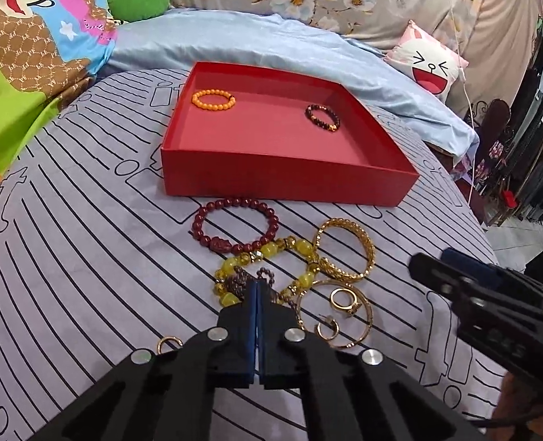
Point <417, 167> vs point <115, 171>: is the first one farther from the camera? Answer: yes
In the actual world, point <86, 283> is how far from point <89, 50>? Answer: 20.8 inches
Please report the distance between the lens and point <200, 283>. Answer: 6.4 inches
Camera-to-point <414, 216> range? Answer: 10.2 inches
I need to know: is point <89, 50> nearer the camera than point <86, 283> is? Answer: no
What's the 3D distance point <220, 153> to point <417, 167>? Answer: 12.5 inches
